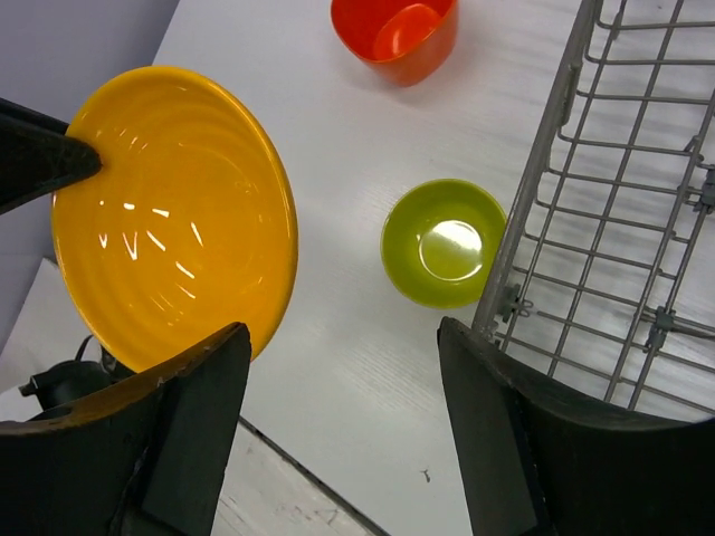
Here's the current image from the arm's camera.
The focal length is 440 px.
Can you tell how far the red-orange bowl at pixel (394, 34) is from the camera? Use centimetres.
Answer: It's 46.0cm away.
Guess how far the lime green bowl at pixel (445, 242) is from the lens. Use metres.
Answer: Close to 0.421m.
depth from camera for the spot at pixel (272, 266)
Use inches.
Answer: Close to 6.8in.
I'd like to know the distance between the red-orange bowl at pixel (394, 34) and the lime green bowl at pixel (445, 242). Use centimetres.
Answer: Best guess: 23.0cm.
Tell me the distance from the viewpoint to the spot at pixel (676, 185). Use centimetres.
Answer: The spot at pixel (676, 185) sits about 34.2cm away.
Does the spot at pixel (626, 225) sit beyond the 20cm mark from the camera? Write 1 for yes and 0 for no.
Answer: 1
